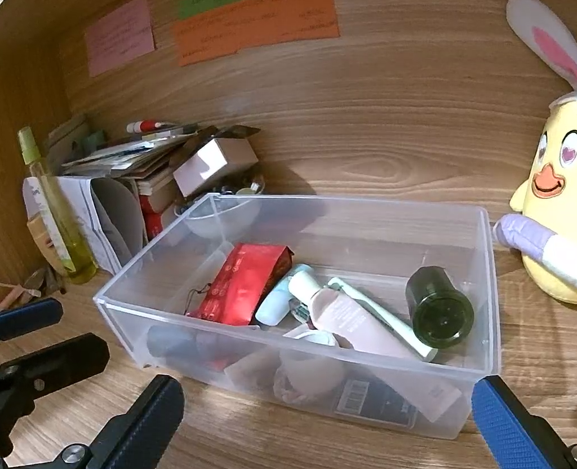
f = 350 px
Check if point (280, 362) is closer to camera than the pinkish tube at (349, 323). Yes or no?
Yes
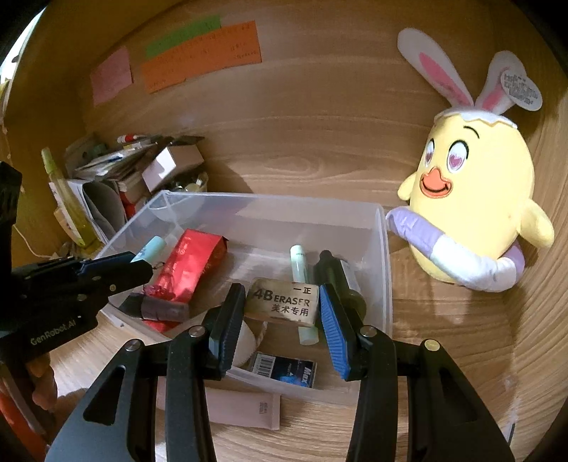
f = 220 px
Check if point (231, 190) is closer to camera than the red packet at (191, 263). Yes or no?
No
